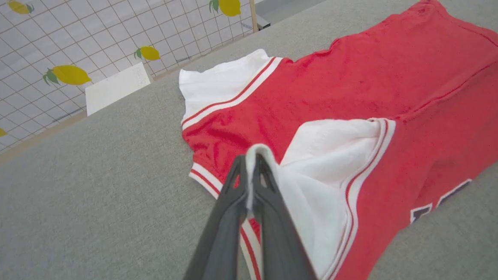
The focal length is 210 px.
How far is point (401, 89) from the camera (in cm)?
23.1
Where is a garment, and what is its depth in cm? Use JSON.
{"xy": [276, 102], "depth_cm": 24.3}
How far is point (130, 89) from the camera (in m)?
0.66
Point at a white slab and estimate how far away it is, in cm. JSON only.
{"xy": [128, 80], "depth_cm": 69.6}
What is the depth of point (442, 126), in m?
0.20
